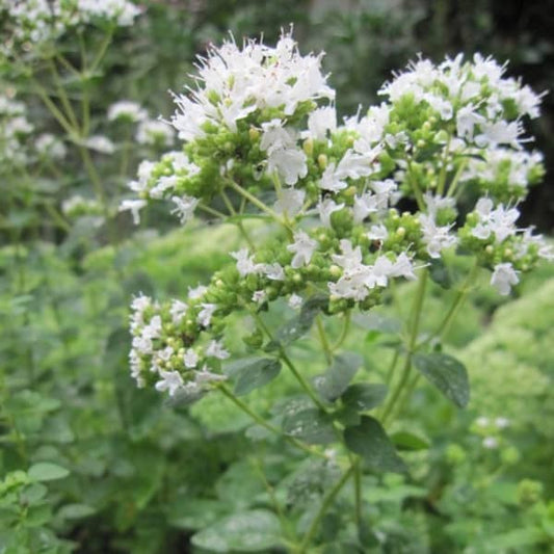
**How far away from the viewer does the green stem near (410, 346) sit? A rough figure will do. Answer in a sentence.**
Judging by eye, the green stem near (410, 346) is 215 mm from the camera.

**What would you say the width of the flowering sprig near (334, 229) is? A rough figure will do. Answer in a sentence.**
To grasp the flowering sprig near (334, 229), the gripper must open about 72 mm.

